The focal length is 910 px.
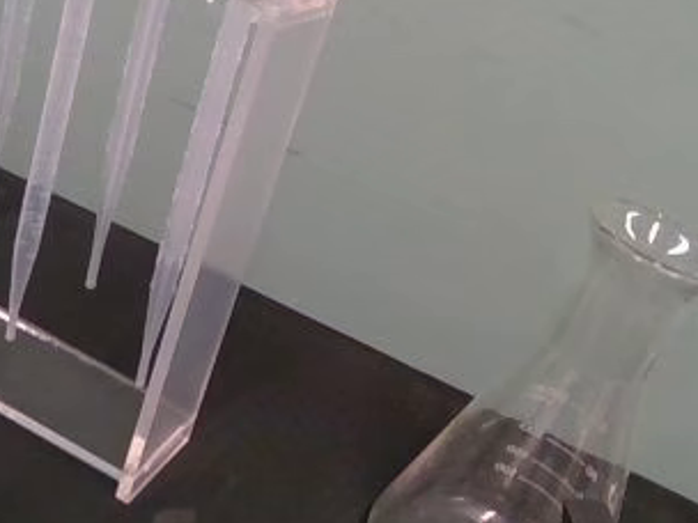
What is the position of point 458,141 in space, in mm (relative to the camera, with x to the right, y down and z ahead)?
(80, -89, 667)

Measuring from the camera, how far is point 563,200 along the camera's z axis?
25.94 inches

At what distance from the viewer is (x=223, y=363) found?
15.51 inches

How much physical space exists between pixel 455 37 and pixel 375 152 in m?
0.11

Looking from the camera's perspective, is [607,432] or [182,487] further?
[182,487]

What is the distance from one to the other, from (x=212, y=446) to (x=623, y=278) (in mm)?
171

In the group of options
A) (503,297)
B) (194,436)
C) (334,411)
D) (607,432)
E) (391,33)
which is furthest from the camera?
(503,297)

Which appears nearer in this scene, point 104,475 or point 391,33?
point 104,475

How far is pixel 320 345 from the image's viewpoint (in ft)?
1.41

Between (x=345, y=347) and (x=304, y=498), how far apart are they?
10.8 centimetres

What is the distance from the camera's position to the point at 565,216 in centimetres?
66.2

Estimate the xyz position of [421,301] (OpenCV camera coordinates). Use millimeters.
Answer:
(57, 31, 724)

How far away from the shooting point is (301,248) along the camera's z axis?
74.0cm

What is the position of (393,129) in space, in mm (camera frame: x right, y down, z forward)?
(33, -100, 679)

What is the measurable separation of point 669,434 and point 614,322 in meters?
0.47

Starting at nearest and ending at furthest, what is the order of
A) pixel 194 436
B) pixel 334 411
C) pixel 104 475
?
1. pixel 104 475
2. pixel 194 436
3. pixel 334 411

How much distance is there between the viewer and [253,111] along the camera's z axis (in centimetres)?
25.6

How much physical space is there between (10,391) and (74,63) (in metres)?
0.13

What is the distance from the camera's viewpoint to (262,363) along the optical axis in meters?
0.40

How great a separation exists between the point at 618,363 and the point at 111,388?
189 mm

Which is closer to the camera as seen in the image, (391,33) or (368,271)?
(391,33)

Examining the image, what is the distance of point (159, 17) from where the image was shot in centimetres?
25.7

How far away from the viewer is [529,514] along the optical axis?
11.60 inches
